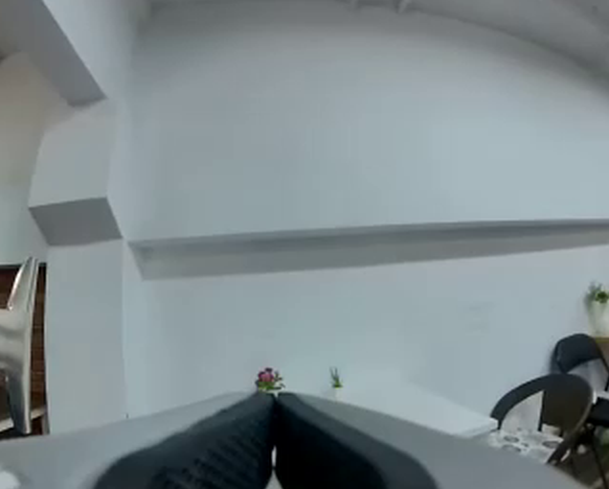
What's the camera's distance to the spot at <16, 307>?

19.8 centimetres

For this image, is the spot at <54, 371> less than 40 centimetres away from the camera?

no

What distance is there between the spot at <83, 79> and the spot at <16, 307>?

127.5 centimetres

